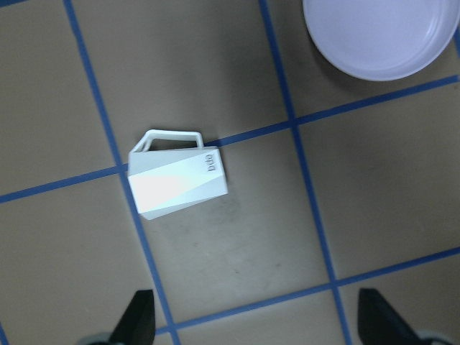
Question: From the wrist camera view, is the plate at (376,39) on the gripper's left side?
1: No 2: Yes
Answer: 1: No

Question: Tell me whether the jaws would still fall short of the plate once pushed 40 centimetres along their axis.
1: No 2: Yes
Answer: 1: No

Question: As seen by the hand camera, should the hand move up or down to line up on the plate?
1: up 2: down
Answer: 1: up

